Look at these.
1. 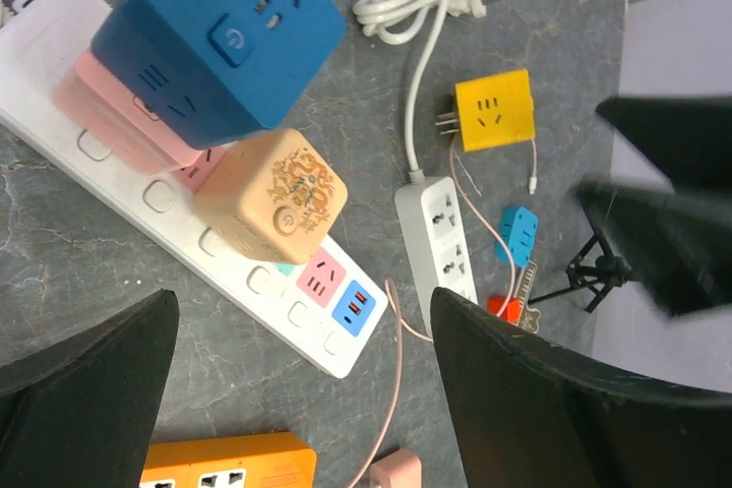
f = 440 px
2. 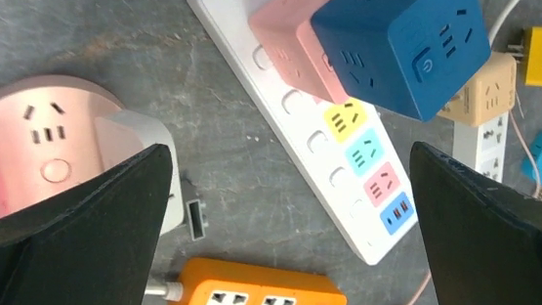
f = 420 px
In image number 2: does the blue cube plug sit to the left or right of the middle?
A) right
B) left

A

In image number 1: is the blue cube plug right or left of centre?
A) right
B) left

B

